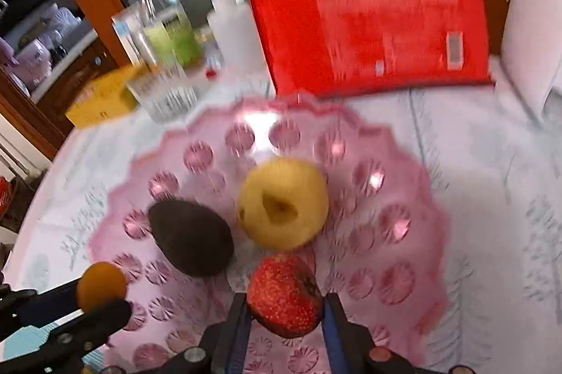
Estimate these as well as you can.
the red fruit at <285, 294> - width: 3 cm.
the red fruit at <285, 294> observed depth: 11 cm.
